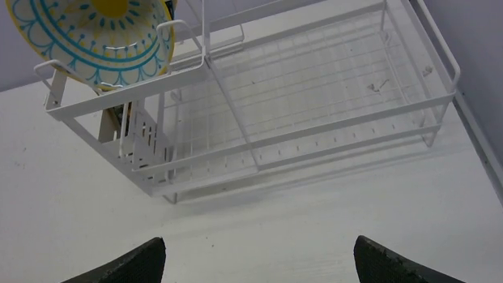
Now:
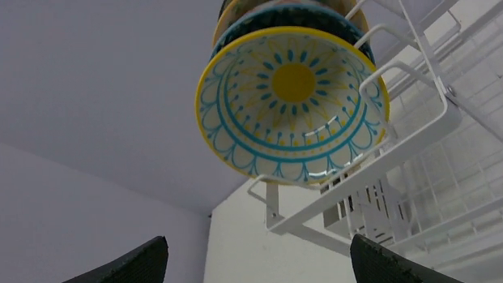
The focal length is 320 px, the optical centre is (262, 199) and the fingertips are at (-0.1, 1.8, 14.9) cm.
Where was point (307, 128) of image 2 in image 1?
[109, 43]
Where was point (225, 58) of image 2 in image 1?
out of view
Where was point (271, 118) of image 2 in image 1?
[79, 18]
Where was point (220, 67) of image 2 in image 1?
out of view
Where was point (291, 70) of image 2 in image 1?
out of view
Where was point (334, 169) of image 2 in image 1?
[122, 85]
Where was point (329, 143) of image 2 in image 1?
[123, 63]
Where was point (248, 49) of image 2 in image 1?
out of view
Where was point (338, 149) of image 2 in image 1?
[130, 70]
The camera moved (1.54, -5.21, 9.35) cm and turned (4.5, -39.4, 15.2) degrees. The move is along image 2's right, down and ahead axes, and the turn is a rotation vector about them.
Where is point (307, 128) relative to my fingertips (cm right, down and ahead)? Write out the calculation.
Match in image 1: (109, 43)
Lens distortion: small
With the camera's turn undone = (109, 43) rotated by (-4.5, 39.4, -15.2) degrees = (312, 99)
Disparity in y = 99 - 128 = -29 px
Pixels from centre = 99 - 199 = -100 px
Depth = (focal length * move down - pixels from centre * move ahead) / disparity = (320 * (-5.21) - (-100) * 9.35) / (-29) = (-1667.2 - (-935)) / (-29) = -732.2 / (-29) = 25.2 cm
Right of the camera = (x - centre x) * depth / focal length = (307 - 262) * 25.2 / 320 = 3.5 cm
Down from the camera = (y - centre y) * depth / focal length = (128 - 199) * 25.2 / 320 = -5.6 cm
From the fingertips = (right, down, depth) - fingertips = (3.5, -5.6, 25.2) - (-0.1, 1.8, 14.9) = (3.6, -7.4, 10.3) cm
Is that point where the fingertips would close? no
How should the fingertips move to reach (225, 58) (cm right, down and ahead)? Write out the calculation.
Match in image 1: out of view, so can't triangulate
Depth by eye ~ 18.8 cm
Right of the camera = (x - centre x) * depth / focal length = (225 - 262) * 18.8 / 320 = -2.2 cm
Down from the camera = (y - centre y) * depth / focal length = (58 - 199) * 18.8 / 320 = -8.3 cm
From the fingertips = (right, down, depth) - fingertips = (-2.2, -8.3, 18.8) - (-0.1, 1.8, 14.9) = (-2.1, -10.1, 3.9) cm
Is that point where the fingertips would close? no
